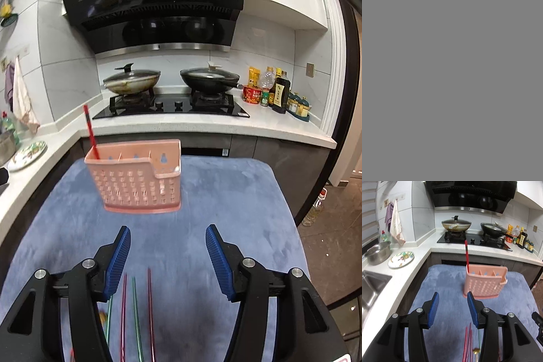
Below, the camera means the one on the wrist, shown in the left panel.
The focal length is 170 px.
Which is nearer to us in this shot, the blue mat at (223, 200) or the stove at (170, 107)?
In this photo, of the blue mat at (223, 200) and the stove at (170, 107), the one closer to the camera is the blue mat.

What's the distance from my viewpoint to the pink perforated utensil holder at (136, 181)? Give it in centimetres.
In this image, the depth of the pink perforated utensil holder at (136, 181) is roughly 32.5cm.

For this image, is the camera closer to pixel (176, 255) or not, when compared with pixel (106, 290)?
No

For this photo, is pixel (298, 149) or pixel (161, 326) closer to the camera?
Pixel (298, 149) and pixel (161, 326) differ in depth, and the closer of them is pixel (161, 326).

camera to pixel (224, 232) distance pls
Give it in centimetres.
Seen from the camera, pixel (224, 232) lies at a depth of 34.6cm.

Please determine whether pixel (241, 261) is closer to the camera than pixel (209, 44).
Yes

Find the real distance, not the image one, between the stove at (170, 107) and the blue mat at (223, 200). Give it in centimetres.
A string stretched from the stove at (170, 107) to the blue mat at (223, 200) would measure 58.0cm.

